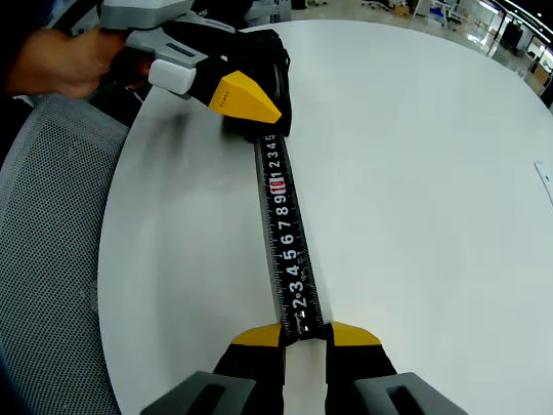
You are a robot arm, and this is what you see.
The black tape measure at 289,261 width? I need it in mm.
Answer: About 22 millimeters.
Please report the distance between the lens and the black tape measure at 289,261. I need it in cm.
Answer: Roughly 11.7 centimeters.
